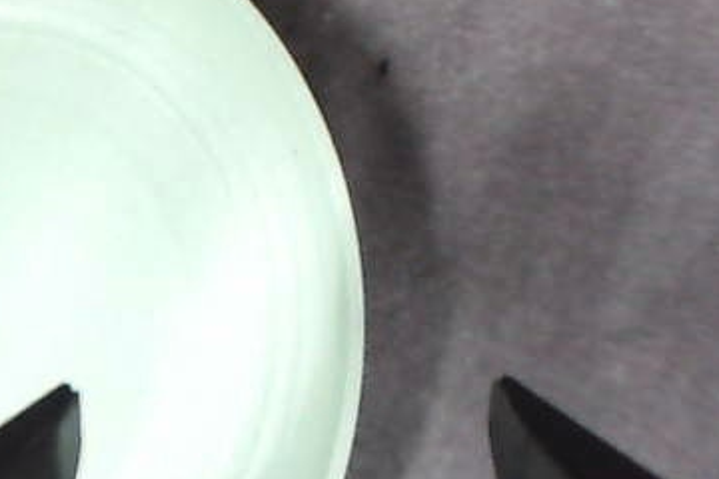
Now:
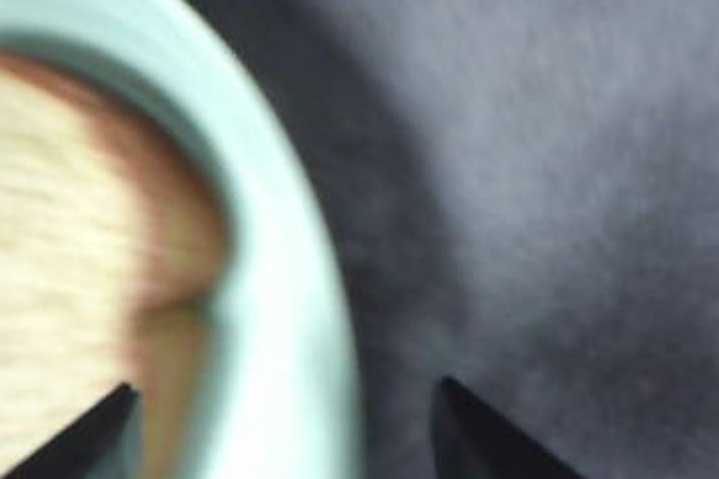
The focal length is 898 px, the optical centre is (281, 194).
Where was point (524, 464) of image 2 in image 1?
on the gripper
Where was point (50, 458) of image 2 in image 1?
on the gripper
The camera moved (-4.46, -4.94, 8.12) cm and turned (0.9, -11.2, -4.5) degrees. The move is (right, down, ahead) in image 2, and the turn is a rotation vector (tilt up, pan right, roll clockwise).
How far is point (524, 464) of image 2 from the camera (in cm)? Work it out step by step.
Same point in image 1: it moves with the camera, so can't triangulate
Depth ≈ 9.6 cm
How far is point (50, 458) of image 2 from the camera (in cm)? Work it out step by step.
Same point in image 1: it moves with the camera, so can't triangulate
Depth ≈ 9.9 cm
